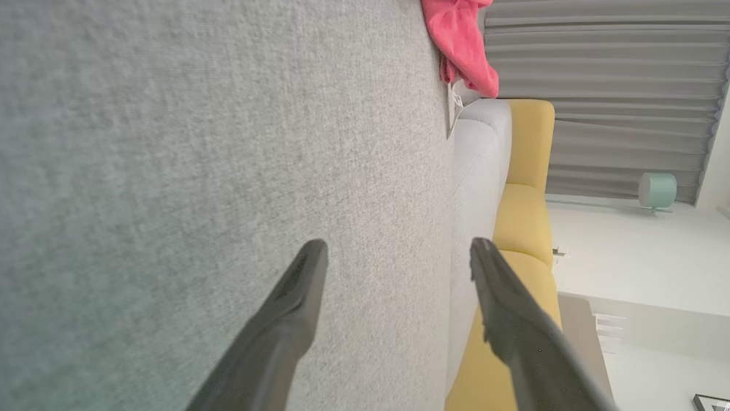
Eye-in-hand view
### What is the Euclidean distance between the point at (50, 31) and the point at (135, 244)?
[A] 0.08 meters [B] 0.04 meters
[B]

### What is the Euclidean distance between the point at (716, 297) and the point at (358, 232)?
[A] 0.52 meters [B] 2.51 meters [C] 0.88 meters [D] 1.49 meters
[B]

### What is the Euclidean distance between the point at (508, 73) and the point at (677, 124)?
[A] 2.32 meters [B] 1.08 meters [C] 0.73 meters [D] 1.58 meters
[D]

